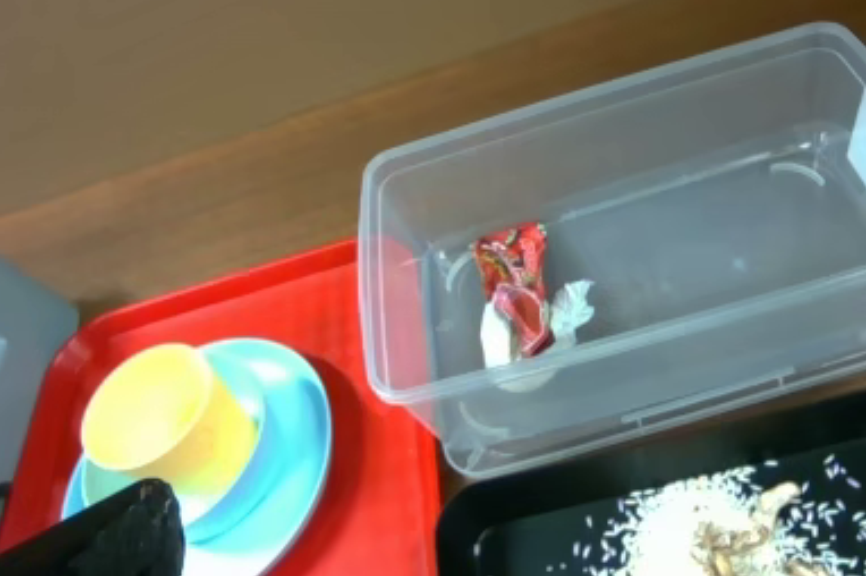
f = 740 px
**In the left-right direction, how far is the yellow cup from the fingers? In centimeters, please. Count left as positive.**
+20.0

**From the tips of the fingers, how far forward along the approach axis is the yellow cup? In centimeters, please.**
24.7

